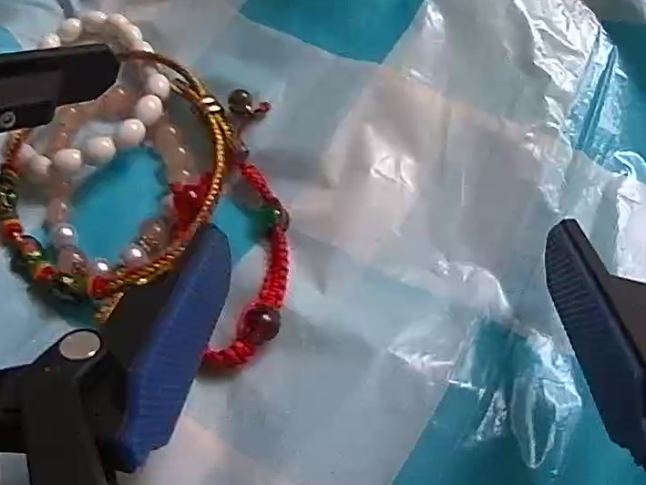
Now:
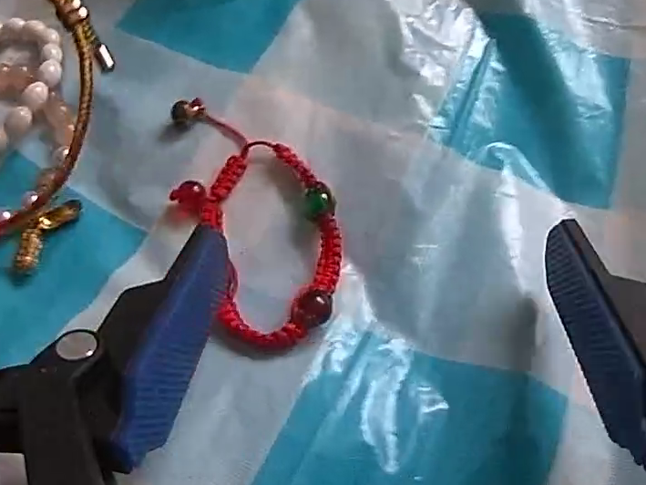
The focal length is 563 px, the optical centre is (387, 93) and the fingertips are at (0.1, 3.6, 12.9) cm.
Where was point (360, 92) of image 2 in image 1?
[494, 91]
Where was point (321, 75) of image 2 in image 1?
[454, 72]
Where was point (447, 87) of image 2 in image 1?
[576, 92]
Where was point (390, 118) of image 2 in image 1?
[524, 119]
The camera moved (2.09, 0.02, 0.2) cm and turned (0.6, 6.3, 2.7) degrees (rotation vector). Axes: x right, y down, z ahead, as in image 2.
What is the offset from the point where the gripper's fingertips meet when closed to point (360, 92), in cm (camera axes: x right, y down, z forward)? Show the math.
Same point in image 1: (494, 91)
Lens distortion: small
Corrected for the turn = (494, 91) rotated by (-0.6, -6.3, -2.7) degrees = (431, 93)
Disparity in x = 431 - 360 = 71 px
Pixels from centre = 431 - 387 = 44 px
Depth = (focal length · move right - pixels from centre · move ahead) / disparity = (563 · 2.09 - 44 · 0.2) / 71 = (1176.67 - 8.8) / 71 = 1167.87 / 71 = 16.4 cm
Right of the camera = (x - centre x) · depth / focal length = (360 - 387) · 16.4 / 563 = -0.8 cm
Down from the camera = (y - centre y) · depth / focal length = (92 - 93) · 16.4 / 563 = 0.0 cm
Offset = (right, down, depth) - fingertips = (-0.8, 0.0, 16.4) - (0.1, 3.6, 12.9) = (-0.9, -3.6, 3.5) cm
Would closing now pinch that exact spot? no
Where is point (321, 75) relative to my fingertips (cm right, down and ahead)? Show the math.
Same point in image 1: (454, 72)
Lens distortion: small
Corrected for the turn = (454, 72) rotated by (-0.6, -6.3, -2.7) degrees = (391, 76)
Disparity in x = 391 - 321 = 70 px
Pixels from centre = 391 - 387 = 4 px
Depth = (focal length · move right - pixels from centre · move ahead) / disparity = (563 · 2.09 - 4 · 0.2) / 70 = (1176.67 - 0.8) / 70 = 1175.87 / 70 = 16.8 cm
Right of the camera = (x - centre x) · depth / focal length = (321 - 387) · 16.8 / 563 = -2.0 cm
Down from the camera = (y - centre y) · depth / focal length = (75 - 93) · 16.8 / 563 = -0.5 cm
Offset = (right, down, depth) - fingertips = (-2.0, -0.5, 16.8) - (0.1, 3.6, 12.9) = (-2.1, -4.1, 3.9) cm
Would closing now pinch that exact spot? no
